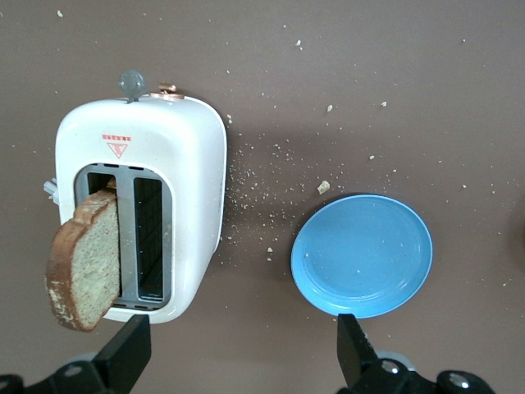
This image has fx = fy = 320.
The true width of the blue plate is 19.7cm.
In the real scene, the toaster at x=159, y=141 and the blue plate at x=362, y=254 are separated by 33.3cm, point to point.
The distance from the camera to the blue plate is 46.7cm.
